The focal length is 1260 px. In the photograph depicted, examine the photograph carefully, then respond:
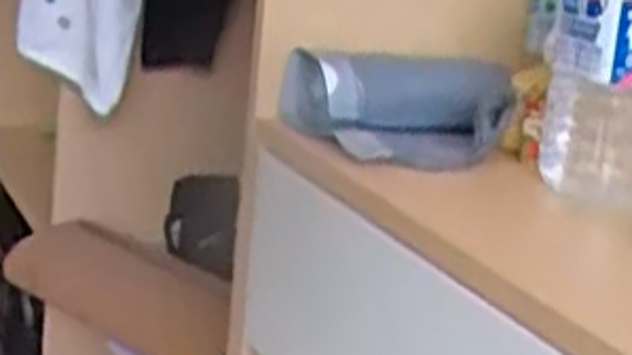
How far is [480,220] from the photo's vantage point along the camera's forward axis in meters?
0.950

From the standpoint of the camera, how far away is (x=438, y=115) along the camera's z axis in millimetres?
954

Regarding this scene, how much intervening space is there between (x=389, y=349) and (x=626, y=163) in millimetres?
318

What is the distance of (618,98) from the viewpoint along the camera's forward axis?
32.82 inches

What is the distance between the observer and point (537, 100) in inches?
36.91

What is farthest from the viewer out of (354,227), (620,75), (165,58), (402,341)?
(165,58)

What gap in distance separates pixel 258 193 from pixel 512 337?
0.284 metres

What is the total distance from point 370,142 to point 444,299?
0.636ft

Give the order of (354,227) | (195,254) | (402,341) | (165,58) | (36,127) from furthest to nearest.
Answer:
(36,127) → (165,58) → (195,254) → (402,341) → (354,227)

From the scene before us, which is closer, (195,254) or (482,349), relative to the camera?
(482,349)

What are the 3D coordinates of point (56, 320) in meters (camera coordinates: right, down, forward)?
(-0.349, 0.191, 1.702)

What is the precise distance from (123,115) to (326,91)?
1067 mm

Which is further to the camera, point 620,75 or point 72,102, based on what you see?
point 72,102

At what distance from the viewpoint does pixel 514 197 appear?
0.936 metres

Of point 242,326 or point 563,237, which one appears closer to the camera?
point 563,237

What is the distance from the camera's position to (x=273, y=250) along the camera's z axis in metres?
0.991

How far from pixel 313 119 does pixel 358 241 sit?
11.1 cm

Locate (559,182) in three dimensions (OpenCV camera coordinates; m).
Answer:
(0.171, 0.004, 0.885)

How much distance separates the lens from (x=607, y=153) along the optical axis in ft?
2.770

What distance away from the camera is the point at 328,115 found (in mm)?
947

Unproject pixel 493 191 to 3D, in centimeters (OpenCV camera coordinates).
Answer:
(13.2, 1.0, 93.4)

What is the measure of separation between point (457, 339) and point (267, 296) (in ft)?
0.639

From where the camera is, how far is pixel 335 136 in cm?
93.1
